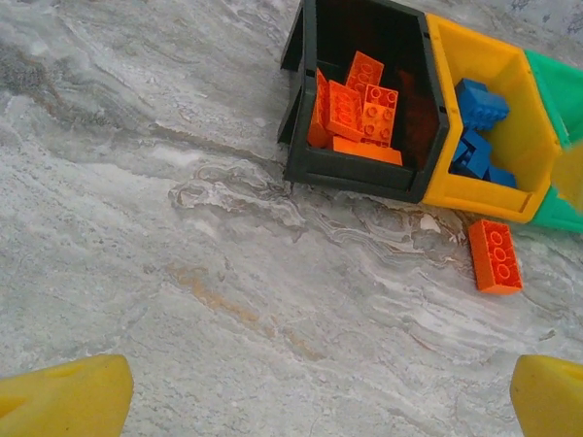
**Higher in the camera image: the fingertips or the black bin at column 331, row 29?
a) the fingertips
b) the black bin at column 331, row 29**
b) the black bin at column 331, row 29

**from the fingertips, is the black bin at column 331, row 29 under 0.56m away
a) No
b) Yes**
b) Yes

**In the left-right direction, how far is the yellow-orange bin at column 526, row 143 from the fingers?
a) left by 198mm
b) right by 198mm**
b) right by 198mm

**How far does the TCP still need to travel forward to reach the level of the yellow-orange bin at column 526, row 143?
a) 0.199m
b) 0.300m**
b) 0.300m

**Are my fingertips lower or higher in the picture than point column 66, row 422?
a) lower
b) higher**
b) higher

